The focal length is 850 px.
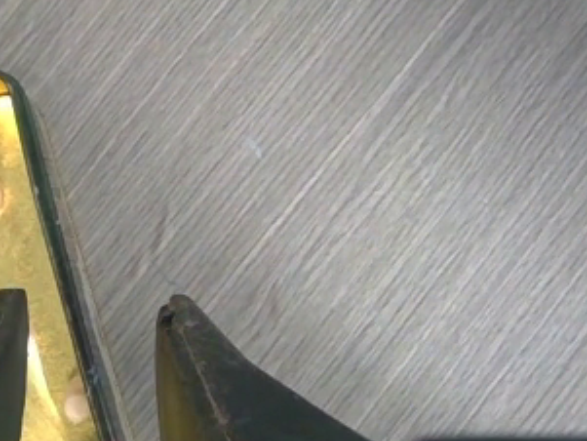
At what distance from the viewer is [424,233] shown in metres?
0.331

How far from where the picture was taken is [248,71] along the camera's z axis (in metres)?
0.325

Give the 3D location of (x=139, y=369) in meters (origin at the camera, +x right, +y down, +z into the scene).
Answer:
(-0.059, 0.057, 0.316)

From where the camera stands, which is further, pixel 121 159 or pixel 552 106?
pixel 552 106

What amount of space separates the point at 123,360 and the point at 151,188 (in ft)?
0.217

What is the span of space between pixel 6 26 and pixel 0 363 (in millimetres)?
241

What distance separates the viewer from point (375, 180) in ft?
1.081

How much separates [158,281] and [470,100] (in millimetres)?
134

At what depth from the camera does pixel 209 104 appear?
0.323m

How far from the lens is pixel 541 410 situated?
0.334 metres

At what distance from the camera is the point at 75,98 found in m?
0.316

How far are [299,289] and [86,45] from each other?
12.3 cm

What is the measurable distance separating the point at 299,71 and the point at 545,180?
0.323 feet

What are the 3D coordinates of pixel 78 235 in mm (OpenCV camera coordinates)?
(-82, 6, 315)

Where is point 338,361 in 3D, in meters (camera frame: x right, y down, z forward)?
(0.015, 0.052, 0.325)

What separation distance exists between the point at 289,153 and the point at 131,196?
0.203 feet

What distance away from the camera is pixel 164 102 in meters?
0.321

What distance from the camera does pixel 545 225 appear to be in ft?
1.105

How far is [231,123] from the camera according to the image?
32.3 centimetres
